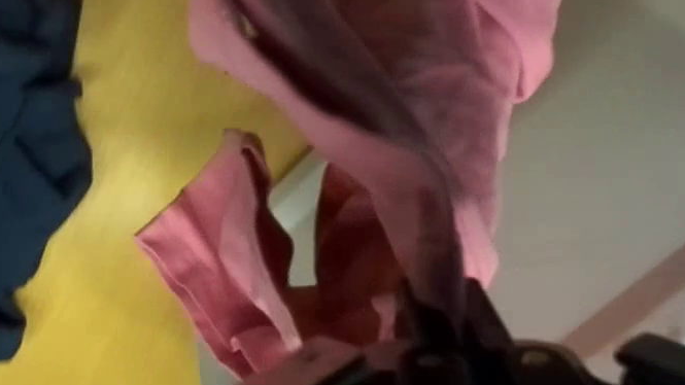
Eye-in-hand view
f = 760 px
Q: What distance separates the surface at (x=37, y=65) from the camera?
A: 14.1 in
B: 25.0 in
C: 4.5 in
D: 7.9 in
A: A
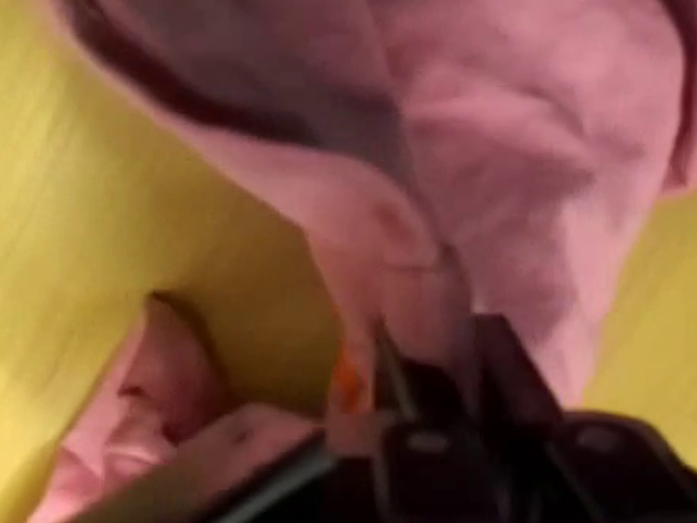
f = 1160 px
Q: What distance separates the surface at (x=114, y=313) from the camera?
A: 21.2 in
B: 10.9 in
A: B
